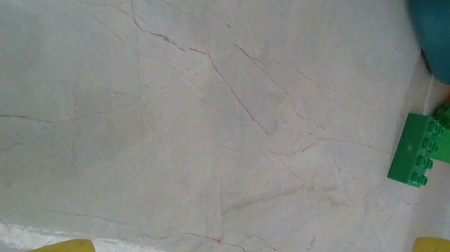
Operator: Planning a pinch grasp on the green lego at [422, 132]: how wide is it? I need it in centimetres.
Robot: 3.1
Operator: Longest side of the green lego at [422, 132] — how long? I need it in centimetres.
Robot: 6.2
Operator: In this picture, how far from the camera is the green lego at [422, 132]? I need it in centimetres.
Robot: 27.2
